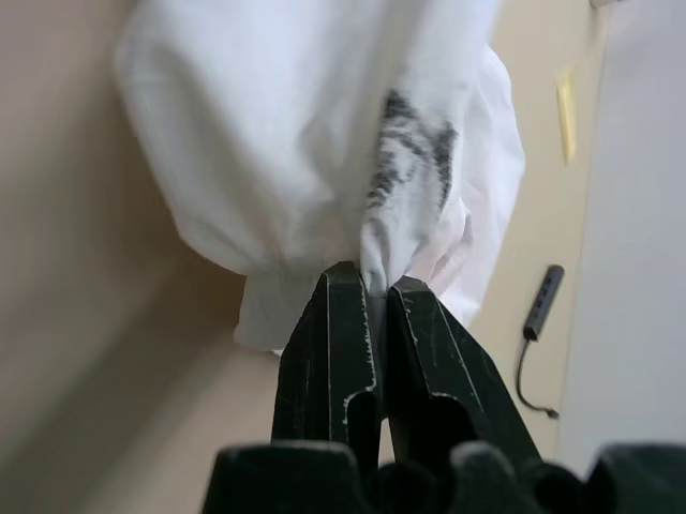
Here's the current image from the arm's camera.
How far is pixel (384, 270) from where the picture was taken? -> Close to 7.8 cm.
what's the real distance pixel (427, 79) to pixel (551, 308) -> I get 55.3 cm.
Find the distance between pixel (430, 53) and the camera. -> Its depth is about 8.0 cm.
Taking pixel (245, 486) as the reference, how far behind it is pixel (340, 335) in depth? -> 2.1 cm.
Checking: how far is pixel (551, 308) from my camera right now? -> 55.5 cm from the camera.
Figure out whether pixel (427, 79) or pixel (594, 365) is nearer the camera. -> Pixel (427, 79) sits closer.
